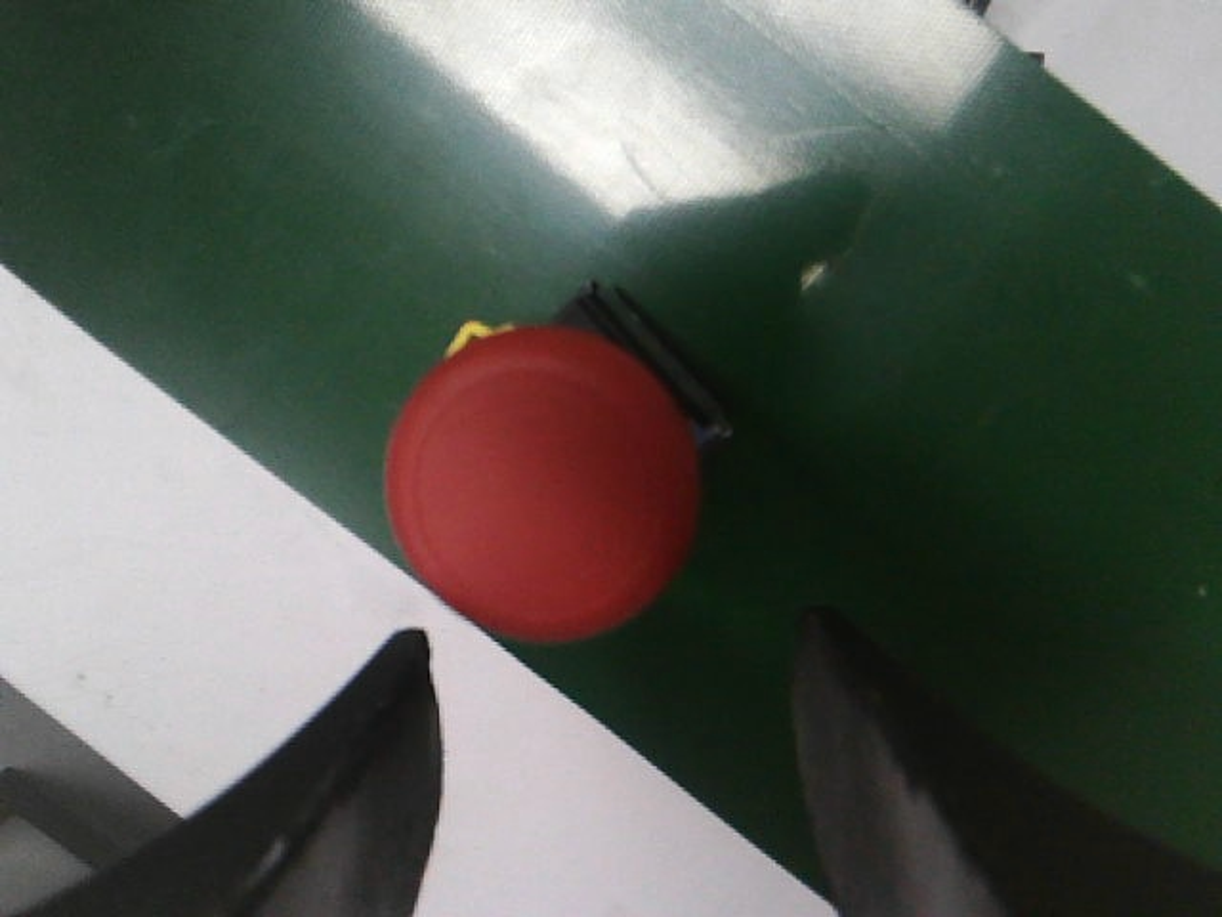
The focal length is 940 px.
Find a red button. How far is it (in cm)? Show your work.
Position in the image: (545, 469)
Endpoints: (432, 371), (656, 595)
Apparent size = sqrt((656 - 432)^2 + (595 - 371)^2) = 317 px
True size ≈ 3.8 cm
Distance from the camera = focal length * true size / apparent size = 940 * 3.8 / 317 = 11.3 cm
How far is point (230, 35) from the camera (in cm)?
18.4
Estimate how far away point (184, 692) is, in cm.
29.1
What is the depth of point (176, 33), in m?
0.185
